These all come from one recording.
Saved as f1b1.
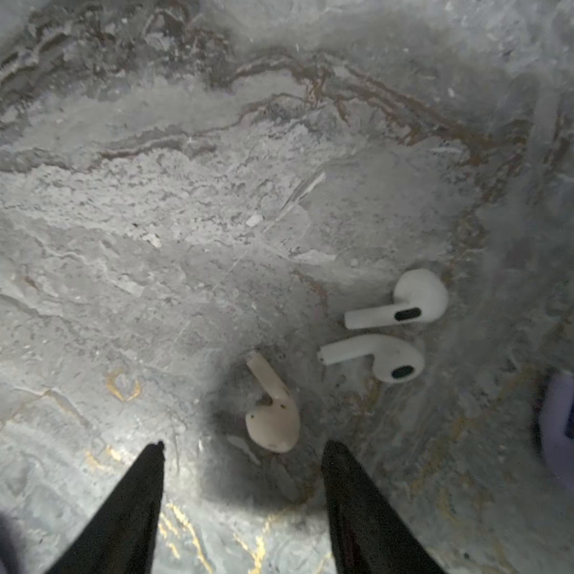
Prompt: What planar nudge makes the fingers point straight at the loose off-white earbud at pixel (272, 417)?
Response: 0.4 inches right and 0.1 inches up

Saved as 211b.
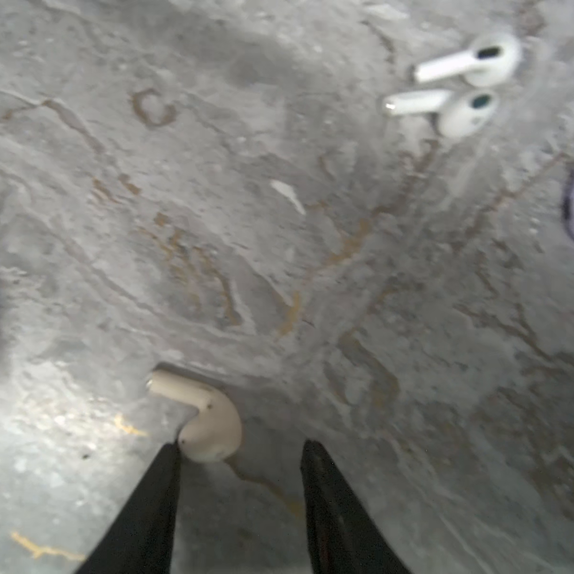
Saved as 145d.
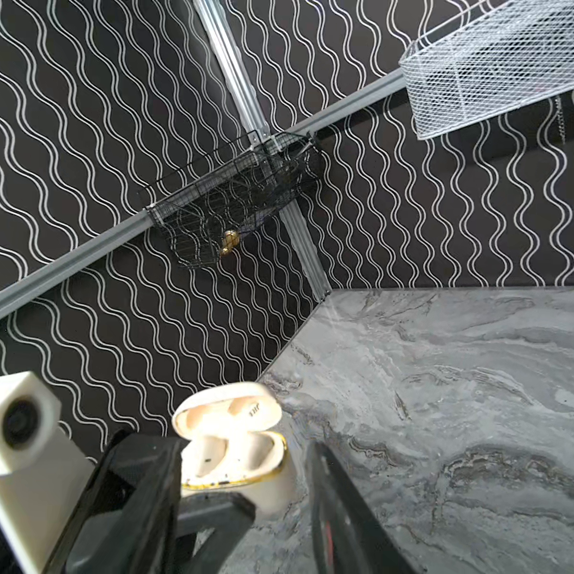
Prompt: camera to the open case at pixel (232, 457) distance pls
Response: 5.5 inches

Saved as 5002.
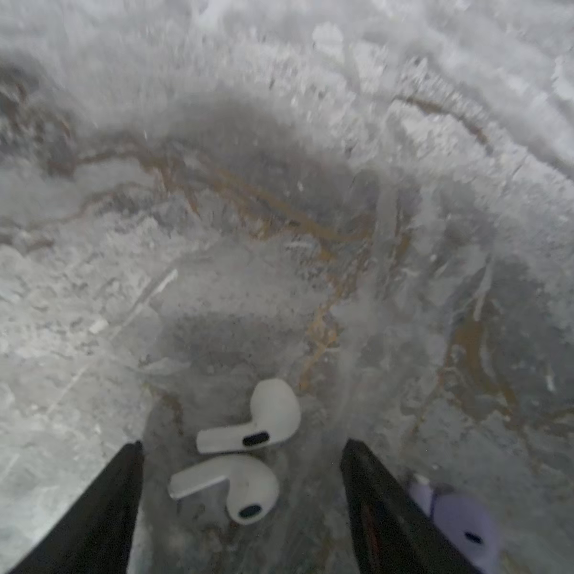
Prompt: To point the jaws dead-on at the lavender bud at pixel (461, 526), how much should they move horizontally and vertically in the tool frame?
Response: 2.5 inches right and 0.5 inches down

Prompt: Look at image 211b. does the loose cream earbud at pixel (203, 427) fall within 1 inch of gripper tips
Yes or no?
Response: yes

